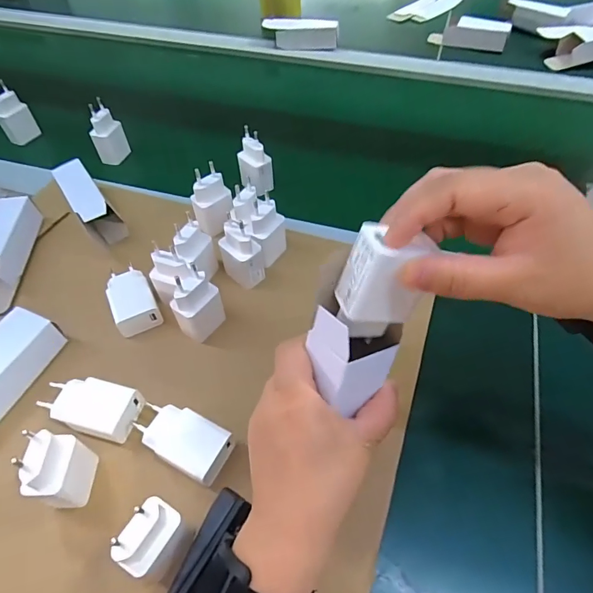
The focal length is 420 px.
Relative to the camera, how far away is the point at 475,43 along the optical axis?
74.9 centimetres

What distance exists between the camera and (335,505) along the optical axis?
8.76 inches

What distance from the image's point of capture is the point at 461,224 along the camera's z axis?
0.751ft

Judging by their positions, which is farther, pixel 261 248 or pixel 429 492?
pixel 261 248

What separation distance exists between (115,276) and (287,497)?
11.65 inches

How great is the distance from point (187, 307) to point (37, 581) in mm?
211

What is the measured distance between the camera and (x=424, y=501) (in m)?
0.305

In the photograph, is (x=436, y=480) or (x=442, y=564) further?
(x=436, y=480)

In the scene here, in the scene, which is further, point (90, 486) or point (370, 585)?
point (90, 486)

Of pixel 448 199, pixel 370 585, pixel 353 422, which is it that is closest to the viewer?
pixel 448 199

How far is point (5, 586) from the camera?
0.907 ft

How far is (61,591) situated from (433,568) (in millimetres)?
248

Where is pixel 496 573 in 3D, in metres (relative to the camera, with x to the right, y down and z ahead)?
(0.132, 0.182, 0.277)

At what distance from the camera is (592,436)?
0.347m

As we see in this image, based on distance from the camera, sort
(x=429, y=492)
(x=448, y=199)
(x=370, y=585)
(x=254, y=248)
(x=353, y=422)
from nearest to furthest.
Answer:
(x=448, y=199)
(x=353, y=422)
(x=370, y=585)
(x=429, y=492)
(x=254, y=248)

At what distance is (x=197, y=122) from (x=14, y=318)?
20.95 inches

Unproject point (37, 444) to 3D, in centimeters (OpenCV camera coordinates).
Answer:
(-17.1, 9.8, 27.8)

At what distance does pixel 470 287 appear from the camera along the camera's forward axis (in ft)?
0.625

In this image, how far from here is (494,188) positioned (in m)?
0.177

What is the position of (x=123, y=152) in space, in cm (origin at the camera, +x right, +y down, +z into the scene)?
(-24.2, -20.1, 59.0)

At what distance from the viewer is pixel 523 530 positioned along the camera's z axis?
11.56 inches

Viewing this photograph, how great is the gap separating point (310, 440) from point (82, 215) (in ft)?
1.162

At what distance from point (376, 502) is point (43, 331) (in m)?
0.308
